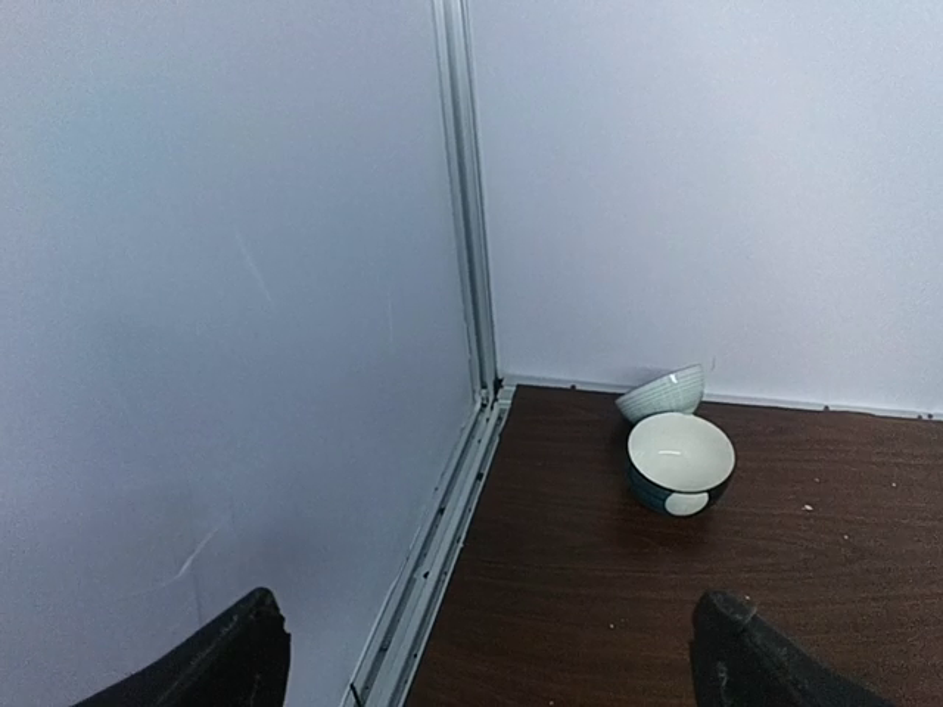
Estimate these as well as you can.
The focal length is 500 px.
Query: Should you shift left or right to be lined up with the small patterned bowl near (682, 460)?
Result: right
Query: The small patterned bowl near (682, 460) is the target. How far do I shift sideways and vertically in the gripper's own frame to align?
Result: right by 198 millimetres, down by 194 millimetres
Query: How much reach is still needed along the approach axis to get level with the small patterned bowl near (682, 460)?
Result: about 333 millimetres
